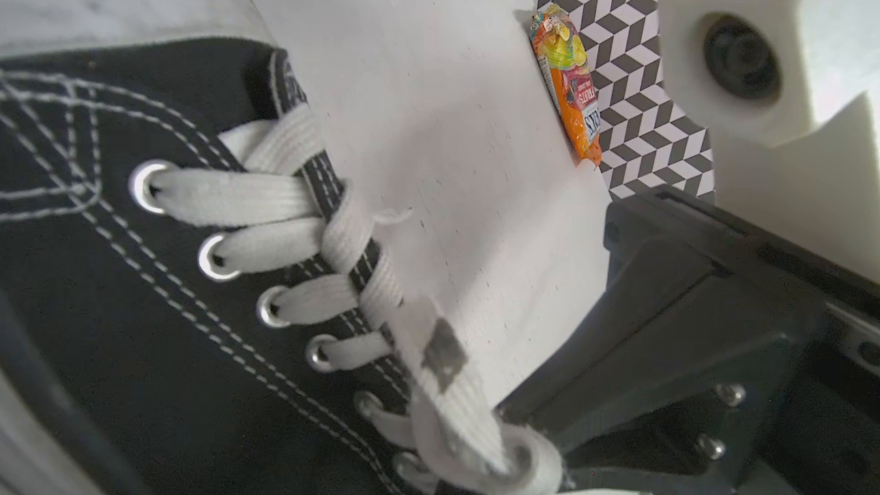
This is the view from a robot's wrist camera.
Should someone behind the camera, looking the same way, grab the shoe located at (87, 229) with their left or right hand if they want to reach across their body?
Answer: right
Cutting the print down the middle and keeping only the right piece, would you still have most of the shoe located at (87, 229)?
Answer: no
